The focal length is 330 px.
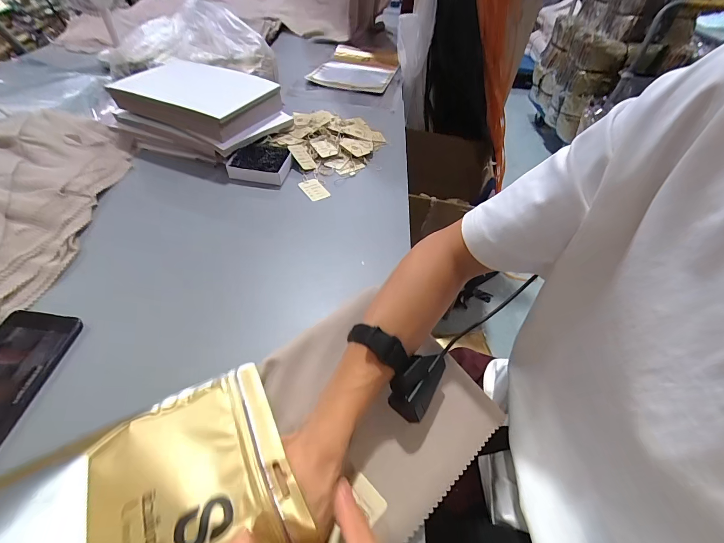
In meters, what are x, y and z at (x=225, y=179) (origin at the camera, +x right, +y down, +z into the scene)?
(-0.261, -0.177, 0.625)

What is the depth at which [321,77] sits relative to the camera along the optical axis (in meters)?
1.042

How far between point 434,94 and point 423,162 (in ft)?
0.849

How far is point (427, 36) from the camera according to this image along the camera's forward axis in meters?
1.058

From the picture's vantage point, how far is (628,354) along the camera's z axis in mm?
228

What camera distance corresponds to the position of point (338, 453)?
27.5 centimetres

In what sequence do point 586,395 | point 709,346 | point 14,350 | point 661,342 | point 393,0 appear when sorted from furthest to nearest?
point 393,0
point 14,350
point 586,395
point 661,342
point 709,346

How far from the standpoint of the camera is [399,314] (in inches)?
13.00

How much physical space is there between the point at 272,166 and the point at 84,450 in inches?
19.82

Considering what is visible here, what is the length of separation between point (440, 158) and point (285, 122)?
813 mm

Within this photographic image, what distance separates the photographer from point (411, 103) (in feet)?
3.800

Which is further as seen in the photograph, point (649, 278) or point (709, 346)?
point (649, 278)

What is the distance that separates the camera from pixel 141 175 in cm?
62.4

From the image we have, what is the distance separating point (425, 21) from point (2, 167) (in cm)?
111.6

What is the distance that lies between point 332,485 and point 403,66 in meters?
1.214

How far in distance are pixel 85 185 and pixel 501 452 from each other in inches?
29.52

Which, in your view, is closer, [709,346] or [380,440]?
[709,346]

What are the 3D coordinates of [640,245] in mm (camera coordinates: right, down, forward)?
(188, -18, 220)

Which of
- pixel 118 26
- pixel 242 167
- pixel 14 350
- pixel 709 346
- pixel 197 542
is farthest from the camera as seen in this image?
pixel 118 26

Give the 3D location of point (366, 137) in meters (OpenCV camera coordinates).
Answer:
(0.009, -0.309, 0.755)

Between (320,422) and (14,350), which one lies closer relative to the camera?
(320,422)

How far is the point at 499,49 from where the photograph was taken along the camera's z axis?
103.0cm

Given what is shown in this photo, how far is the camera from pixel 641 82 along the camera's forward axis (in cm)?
170.8
